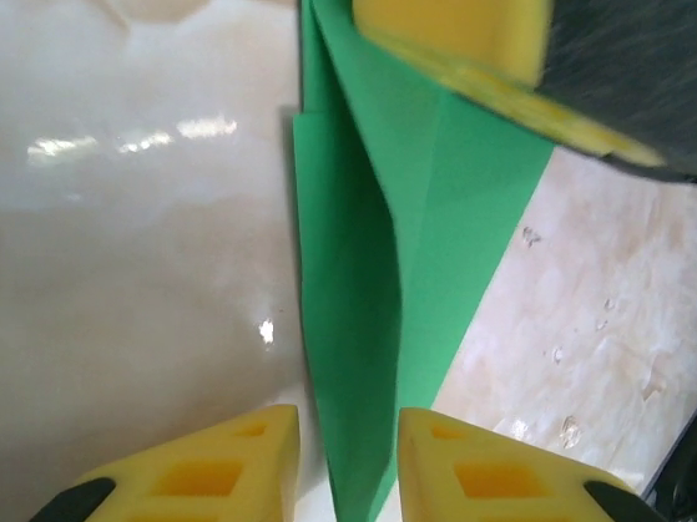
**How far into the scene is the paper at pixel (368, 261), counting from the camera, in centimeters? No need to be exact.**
11

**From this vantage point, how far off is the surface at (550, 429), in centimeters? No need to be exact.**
19

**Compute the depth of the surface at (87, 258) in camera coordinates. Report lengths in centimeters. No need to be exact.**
7

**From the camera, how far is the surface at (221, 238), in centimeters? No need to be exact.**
9

